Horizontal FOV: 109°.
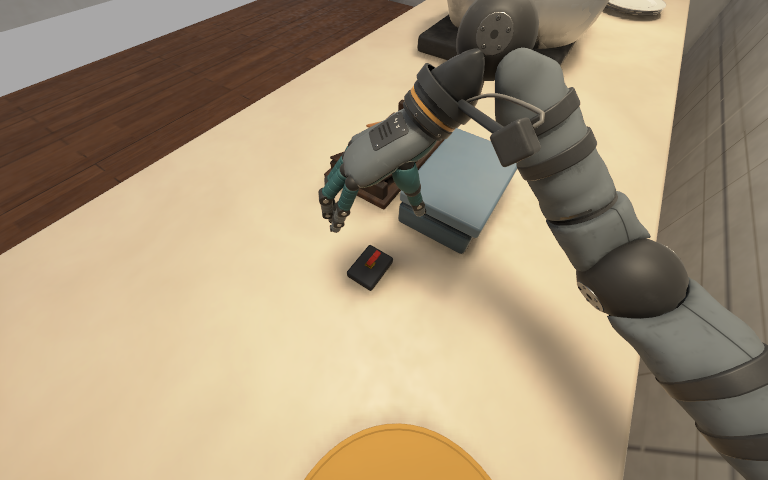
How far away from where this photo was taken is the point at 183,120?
234.5cm

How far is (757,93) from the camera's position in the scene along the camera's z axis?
4.673ft

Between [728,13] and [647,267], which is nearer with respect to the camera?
[647,267]

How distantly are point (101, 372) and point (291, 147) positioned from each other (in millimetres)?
595

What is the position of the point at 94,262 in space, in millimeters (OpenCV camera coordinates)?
(-581, 45, 552)

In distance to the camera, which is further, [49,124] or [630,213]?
[49,124]

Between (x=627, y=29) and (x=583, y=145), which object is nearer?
(x=583, y=145)

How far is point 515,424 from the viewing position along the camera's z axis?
0.412 metres

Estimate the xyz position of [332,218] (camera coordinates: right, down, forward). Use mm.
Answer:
(-66, -28, 354)

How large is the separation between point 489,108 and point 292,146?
61.5cm

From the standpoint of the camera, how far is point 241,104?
2.486 m

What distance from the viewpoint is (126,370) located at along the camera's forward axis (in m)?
0.446

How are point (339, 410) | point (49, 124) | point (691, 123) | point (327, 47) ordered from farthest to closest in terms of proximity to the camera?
point (327, 47) > point (49, 124) > point (691, 123) > point (339, 410)

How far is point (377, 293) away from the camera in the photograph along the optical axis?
1.717ft

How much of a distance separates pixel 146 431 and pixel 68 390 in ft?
0.507

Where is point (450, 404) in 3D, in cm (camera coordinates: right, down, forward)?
(10.3, 25.4, 42.5)

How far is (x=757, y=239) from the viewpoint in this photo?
999 millimetres

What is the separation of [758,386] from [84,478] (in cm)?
72.7

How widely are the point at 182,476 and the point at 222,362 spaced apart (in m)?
0.144

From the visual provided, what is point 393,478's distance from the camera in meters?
0.309

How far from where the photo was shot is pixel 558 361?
46.1 cm

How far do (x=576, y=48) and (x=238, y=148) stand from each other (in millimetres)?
1330

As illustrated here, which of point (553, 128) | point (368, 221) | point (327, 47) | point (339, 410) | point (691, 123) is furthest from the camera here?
point (327, 47)
